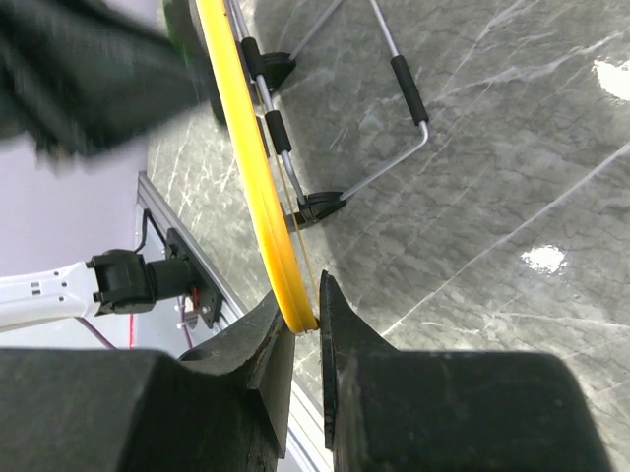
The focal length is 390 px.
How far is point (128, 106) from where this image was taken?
19.9 centimetres

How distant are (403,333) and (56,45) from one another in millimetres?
287

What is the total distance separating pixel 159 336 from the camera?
81.3cm

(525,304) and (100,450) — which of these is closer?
(100,450)

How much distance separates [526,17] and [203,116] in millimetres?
435

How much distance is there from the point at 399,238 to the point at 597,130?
14.6 cm

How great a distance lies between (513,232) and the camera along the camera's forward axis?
0.237 meters

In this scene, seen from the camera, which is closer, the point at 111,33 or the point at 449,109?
the point at 111,33

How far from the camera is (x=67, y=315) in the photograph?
495mm

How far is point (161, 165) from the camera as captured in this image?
0.695 m

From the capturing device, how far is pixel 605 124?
0.196 meters

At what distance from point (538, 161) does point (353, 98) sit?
15.9 cm

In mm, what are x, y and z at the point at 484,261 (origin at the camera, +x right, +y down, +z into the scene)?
(106, 18, 253)

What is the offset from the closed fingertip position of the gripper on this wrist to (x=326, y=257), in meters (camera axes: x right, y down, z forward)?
(0.009, 0.004, 0.226)

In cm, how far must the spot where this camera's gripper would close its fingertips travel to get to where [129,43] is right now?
14.3

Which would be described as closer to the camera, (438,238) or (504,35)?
(504,35)

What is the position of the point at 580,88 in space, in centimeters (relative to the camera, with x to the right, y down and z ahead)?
(13.6, -7.7, 20.2)

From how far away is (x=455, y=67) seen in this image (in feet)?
0.829

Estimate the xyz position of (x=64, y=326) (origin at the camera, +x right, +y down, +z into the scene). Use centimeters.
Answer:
(-57.9, 20.8, 85.8)

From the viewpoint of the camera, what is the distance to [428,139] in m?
0.275

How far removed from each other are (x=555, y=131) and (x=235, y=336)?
8.33 inches

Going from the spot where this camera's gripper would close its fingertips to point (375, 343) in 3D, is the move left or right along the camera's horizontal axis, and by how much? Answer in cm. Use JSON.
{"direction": "right", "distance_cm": 1.7}

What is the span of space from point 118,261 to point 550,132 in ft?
1.748

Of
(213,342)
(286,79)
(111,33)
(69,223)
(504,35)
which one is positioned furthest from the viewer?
(69,223)

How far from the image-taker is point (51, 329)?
0.844 m

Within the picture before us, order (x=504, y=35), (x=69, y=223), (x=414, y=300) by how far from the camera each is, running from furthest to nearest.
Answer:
(x=69, y=223) → (x=414, y=300) → (x=504, y=35)

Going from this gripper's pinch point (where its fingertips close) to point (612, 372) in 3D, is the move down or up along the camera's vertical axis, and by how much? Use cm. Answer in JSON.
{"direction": "down", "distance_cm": 5.6}
